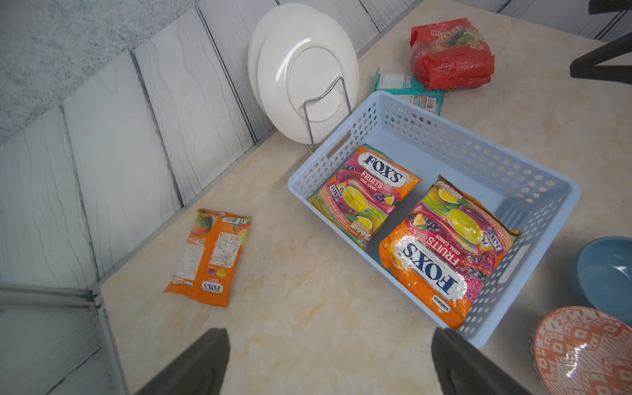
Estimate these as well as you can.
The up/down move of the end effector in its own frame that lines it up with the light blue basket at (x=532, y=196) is 4.7 centimetres down.
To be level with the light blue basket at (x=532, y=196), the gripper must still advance 24.2 centimetres.
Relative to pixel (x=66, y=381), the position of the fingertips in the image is higher.
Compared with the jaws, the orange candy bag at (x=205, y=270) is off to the left.
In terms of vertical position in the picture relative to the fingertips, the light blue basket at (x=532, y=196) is further up.
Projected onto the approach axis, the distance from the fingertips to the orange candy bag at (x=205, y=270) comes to 25.6 centimetres.
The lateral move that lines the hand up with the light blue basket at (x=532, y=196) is 31.6 centimetres right.
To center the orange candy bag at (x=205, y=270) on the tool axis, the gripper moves 22.1 centimetres left and 19.6 centimetres down.
